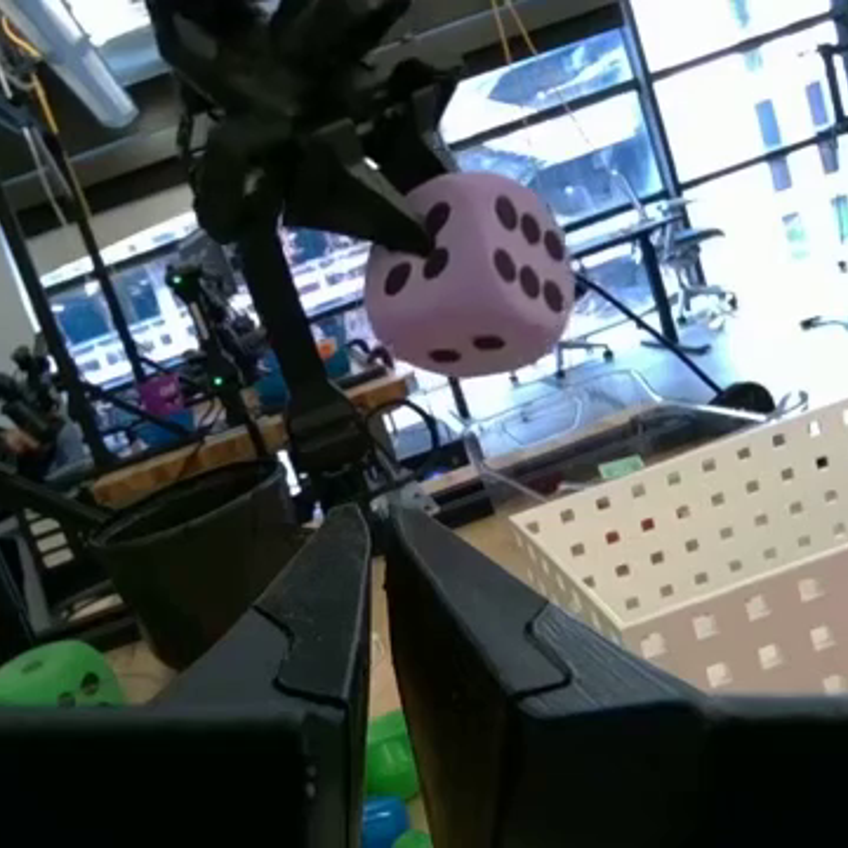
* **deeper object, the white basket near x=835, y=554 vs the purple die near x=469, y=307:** the purple die
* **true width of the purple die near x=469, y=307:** 101mm
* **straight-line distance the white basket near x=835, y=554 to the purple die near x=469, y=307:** 174mm
